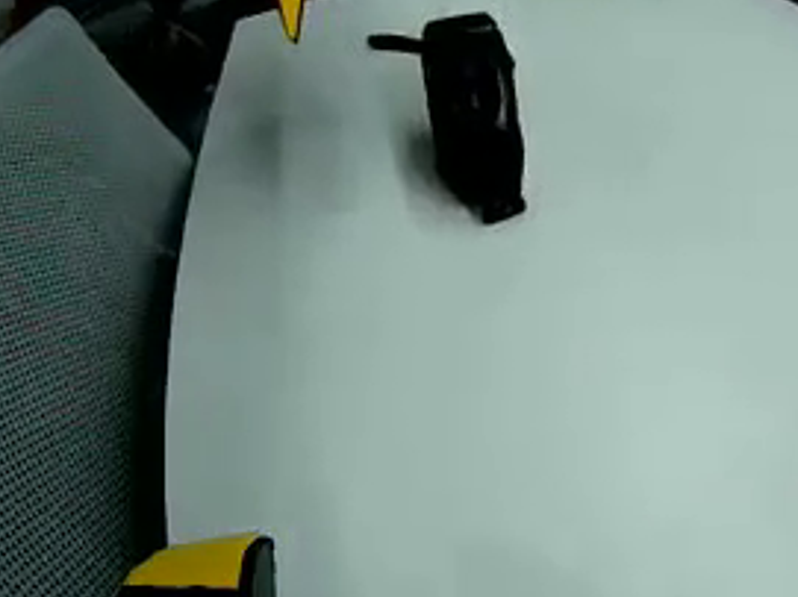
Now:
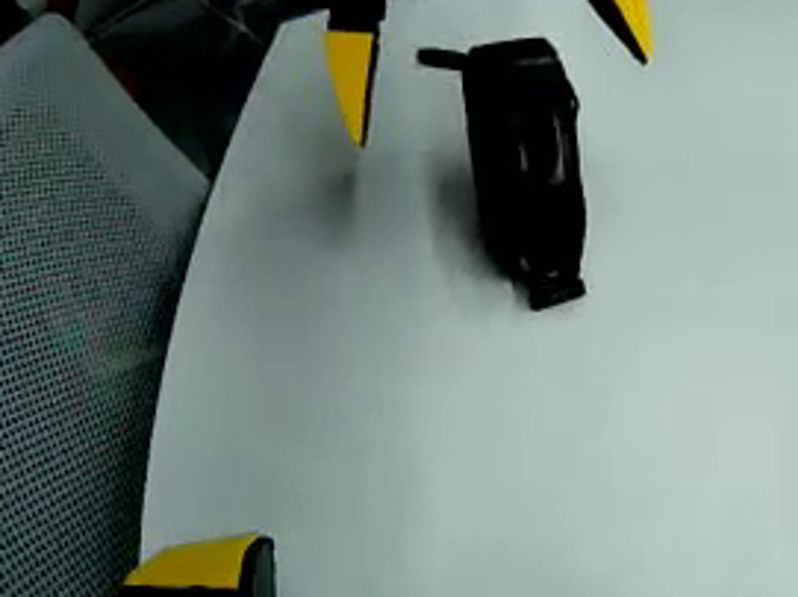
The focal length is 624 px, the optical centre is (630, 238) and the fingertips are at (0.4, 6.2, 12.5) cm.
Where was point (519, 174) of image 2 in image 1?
[470, 113]
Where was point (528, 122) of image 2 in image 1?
[479, 72]
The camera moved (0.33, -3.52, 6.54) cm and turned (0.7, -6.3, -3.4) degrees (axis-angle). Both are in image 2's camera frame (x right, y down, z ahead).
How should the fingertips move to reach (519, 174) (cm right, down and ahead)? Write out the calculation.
Match in image 1: (470, 113)
Lens distortion: too large to triangulate
Estimated depth ≈ 25.5 cm
Right of the camera = (x - centre x) * depth / focal length = (519 - 630) * 25.5 / 624 = -4.5 cm
Down from the camera = (y - centre y) * depth / focal length = (174 - 238) * 25.5 / 624 = -2.6 cm
From the fingertips = (right, down, depth) - fingertips = (-4.5, -2.6, 25.5) - (0.4, 6.2, 12.5) = (-4.9, -8.8, 13.0) cm
If I closed now, would that point be between the fingertips? no
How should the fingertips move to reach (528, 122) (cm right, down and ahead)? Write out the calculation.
Match in image 1: (479, 72)
Lens distortion: too large to triangulate
Estimated depth ≈ 25.1 cm
Right of the camera ≈ -4.2 cm
Down from the camera ≈ -4.8 cm
From the fingertips = (right, down, depth) - fingertips = (-4.2, -4.8, 25.1) - (0.4, 6.2, 12.5) = (-4.6, -11.0, 12.6) cm
If I closed now, would that point be between the fingertips? no
